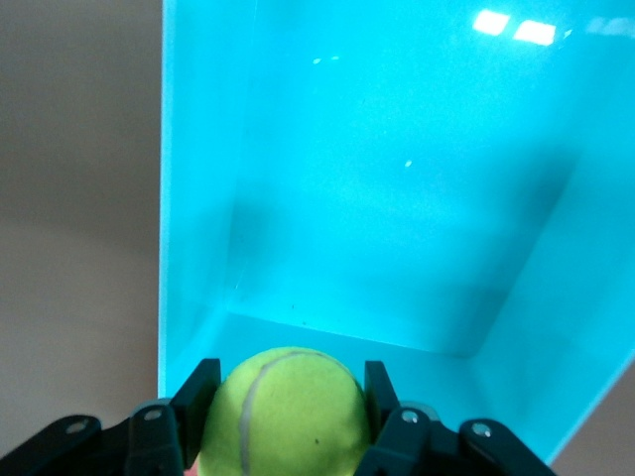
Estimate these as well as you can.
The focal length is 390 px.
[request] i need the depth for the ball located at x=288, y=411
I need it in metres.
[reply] It's roughly 0.127m from the lens.
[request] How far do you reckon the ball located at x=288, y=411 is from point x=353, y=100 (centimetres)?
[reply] Around 19.1cm.
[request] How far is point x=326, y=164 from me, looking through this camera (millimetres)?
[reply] Depth: 264mm.
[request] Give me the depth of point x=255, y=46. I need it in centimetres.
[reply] Depth: 23.2cm.
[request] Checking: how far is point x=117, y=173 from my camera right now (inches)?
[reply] About 10.6in.
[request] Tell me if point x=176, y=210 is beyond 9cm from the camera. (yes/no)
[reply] yes
